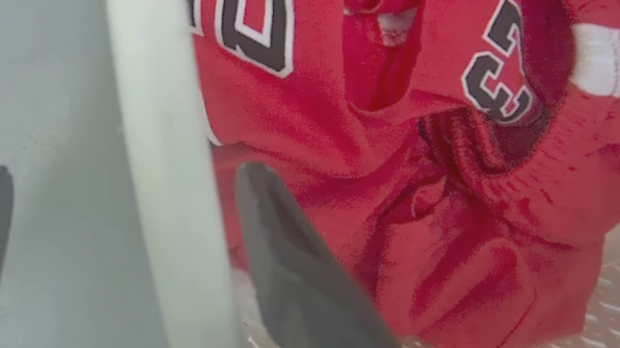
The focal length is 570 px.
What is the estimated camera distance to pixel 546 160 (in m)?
0.212

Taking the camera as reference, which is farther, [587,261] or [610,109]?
[587,261]

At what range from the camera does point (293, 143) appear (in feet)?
0.642

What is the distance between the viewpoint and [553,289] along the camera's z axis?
0.246 m

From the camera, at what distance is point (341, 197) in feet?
0.688

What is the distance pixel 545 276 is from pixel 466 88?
87 mm

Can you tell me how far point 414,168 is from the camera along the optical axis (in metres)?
0.225

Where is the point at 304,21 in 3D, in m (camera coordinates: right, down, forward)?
(-0.002, -0.045, 0.170)

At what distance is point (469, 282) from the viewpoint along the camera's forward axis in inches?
8.91

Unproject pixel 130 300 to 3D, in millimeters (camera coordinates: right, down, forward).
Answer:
(-79, 58, 248)

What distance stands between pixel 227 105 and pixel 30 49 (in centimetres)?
10.5

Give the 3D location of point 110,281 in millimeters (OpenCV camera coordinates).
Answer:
(-88, 49, 245)

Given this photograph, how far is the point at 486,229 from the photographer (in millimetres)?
228

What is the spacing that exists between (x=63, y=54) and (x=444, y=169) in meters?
0.161

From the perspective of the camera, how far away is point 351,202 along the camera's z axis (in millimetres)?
209

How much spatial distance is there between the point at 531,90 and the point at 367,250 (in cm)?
7.6

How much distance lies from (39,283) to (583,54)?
0.221 metres

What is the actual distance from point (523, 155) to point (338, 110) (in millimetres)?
70

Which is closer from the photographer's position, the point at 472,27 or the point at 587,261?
the point at 472,27

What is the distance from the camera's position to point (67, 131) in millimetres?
235
